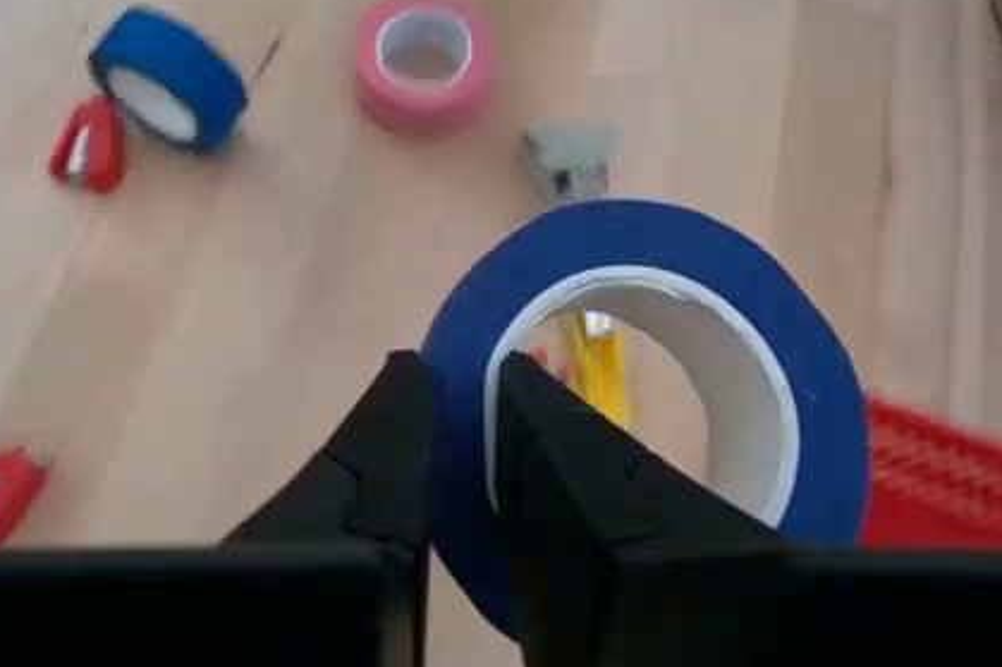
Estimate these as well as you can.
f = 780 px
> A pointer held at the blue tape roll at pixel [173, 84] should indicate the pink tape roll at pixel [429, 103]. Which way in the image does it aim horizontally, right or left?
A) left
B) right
B)
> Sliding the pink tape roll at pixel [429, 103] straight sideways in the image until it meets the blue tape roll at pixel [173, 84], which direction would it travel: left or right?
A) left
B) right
A)
